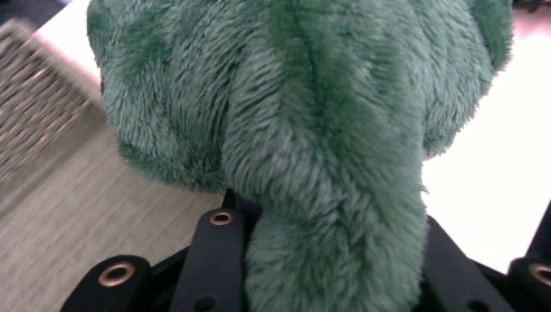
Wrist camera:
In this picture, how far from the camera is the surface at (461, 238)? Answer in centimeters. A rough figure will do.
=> Estimated at 28 cm.
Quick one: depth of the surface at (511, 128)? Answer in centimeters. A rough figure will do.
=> 31 cm.
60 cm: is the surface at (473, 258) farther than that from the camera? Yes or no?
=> no
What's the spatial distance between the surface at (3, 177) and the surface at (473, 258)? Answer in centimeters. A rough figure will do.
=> About 48 cm apart.
